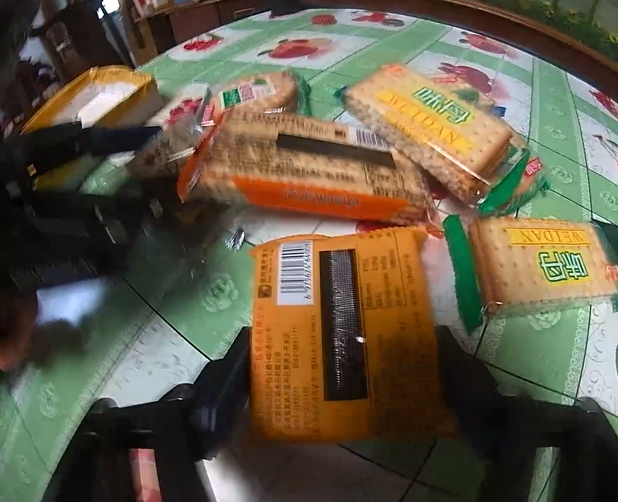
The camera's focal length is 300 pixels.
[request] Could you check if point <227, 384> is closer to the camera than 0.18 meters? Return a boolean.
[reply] True
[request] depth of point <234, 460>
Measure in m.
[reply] ~0.097 meters
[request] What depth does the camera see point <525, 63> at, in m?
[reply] ~0.278 meters
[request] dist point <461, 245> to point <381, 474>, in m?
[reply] ~0.102 meters
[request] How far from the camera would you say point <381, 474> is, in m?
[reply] ~0.088 meters
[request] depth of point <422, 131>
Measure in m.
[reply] ~0.128 meters
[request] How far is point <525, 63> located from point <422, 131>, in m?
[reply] ~0.355 meters
